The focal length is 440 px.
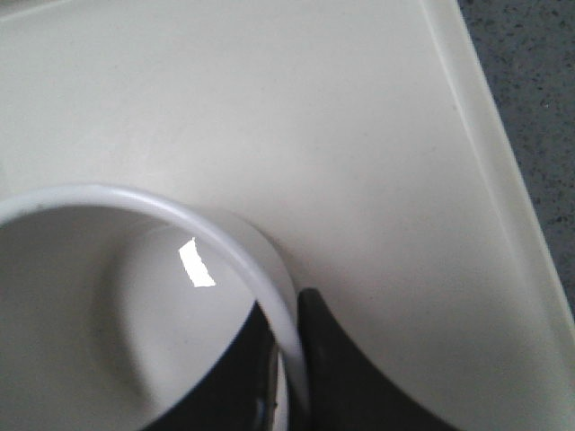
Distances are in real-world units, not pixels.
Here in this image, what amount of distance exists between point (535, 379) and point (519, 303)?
31 millimetres

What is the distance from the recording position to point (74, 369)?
5.95 inches

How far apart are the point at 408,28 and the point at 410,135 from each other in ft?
0.151

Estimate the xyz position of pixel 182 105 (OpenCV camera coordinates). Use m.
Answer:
(-0.043, -0.042, 0.187)

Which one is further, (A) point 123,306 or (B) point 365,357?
(A) point 123,306

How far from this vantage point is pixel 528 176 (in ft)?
0.624

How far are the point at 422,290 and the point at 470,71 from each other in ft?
0.303

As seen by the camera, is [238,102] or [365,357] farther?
[238,102]

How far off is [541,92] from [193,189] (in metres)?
0.155

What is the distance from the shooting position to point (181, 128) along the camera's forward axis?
0.187 m

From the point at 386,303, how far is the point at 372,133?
0.234 ft

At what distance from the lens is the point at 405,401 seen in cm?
6.8

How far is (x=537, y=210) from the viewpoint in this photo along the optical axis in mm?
189

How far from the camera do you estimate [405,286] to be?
184 mm

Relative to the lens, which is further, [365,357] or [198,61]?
[198,61]

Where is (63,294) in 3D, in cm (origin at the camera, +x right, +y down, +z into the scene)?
(-7.4, 3.0, 14.9)

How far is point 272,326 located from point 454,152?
0.129 metres

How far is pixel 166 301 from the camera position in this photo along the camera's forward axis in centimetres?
17.5

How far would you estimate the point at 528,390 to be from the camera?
0.597ft

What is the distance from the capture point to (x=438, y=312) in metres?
0.184

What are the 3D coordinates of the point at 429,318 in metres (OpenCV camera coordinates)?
(0.060, 0.047, 0.184)

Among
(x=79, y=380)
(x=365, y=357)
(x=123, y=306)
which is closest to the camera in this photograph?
(x=365, y=357)

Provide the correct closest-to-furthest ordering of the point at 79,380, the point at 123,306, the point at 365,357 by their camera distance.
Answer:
1. the point at 365,357
2. the point at 79,380
3. the point at 123,306
